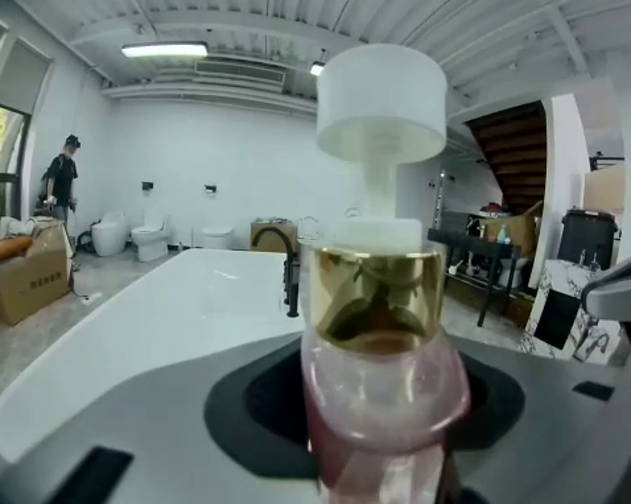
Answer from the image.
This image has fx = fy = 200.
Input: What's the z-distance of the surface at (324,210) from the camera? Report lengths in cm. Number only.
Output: 342.9
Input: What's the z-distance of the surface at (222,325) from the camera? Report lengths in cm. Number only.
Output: 127.1
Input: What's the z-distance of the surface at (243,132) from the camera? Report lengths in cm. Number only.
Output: 289.2
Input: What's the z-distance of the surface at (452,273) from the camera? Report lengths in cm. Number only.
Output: 195.6
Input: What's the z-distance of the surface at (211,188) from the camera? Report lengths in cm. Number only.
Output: 299.8
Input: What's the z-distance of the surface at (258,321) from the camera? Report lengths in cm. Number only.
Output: 134.0
